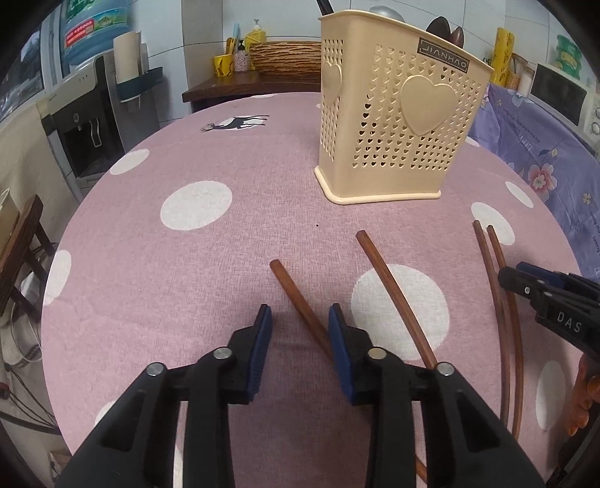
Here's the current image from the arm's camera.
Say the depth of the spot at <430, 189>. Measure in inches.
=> 7.9 in
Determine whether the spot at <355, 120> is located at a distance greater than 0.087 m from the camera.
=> yes
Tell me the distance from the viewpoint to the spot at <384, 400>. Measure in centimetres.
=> 5.3 cm
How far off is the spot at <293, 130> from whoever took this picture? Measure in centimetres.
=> 29.2 cm
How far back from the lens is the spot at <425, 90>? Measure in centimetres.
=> 11.3 cm
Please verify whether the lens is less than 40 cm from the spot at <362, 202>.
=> yes
